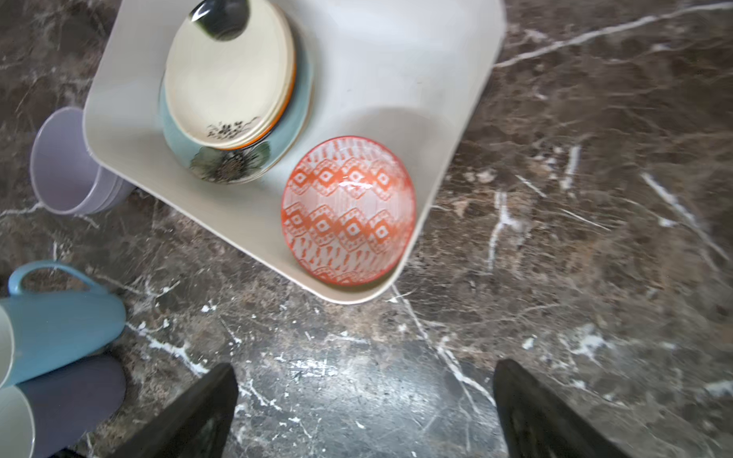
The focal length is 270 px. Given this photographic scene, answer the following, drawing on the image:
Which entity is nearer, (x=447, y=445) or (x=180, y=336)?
(x=447, y=445)

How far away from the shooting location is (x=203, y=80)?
11.49 inches

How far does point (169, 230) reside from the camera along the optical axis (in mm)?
341

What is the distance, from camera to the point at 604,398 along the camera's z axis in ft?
0.748

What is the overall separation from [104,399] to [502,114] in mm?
542

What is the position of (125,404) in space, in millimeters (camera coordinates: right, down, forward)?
(-314, 214, 351)

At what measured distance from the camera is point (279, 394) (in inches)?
11.79

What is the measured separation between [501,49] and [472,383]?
298mm

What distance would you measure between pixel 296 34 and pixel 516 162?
251 millimetres

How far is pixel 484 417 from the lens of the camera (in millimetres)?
250

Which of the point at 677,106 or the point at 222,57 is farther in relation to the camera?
the point at 222,57

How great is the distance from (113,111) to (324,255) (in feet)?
0.927

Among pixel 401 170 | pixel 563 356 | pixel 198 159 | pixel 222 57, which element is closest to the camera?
pixel 401 170

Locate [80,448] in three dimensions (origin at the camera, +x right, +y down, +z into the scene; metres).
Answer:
(-0.389, 0.279, 0.368)

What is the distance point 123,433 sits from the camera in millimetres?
351

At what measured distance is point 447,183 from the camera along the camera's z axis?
0.863 feet

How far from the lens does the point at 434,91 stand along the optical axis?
26.5cm
